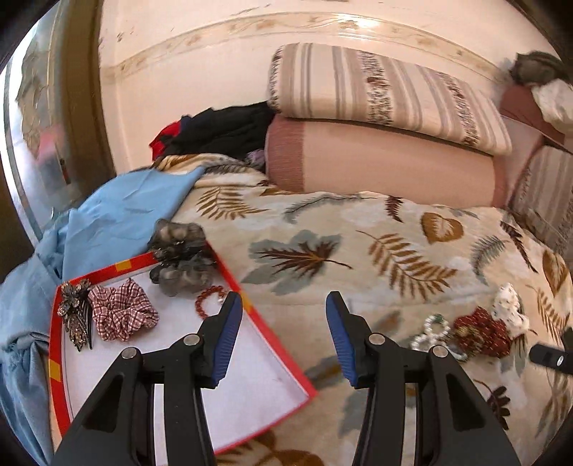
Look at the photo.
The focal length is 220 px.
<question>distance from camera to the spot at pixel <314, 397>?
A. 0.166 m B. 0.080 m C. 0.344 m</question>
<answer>A</answer>
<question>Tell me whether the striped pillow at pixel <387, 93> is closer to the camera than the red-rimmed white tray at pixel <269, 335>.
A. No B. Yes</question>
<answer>A</answer>
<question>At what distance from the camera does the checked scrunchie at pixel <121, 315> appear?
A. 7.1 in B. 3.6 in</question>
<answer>A</answer>
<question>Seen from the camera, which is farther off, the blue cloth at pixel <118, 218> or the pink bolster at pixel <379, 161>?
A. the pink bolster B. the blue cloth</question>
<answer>A</answer>
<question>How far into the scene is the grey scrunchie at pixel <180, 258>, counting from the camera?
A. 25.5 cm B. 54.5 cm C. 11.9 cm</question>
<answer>A</answer>
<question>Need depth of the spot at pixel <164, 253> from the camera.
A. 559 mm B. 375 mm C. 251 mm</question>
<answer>C</answer>
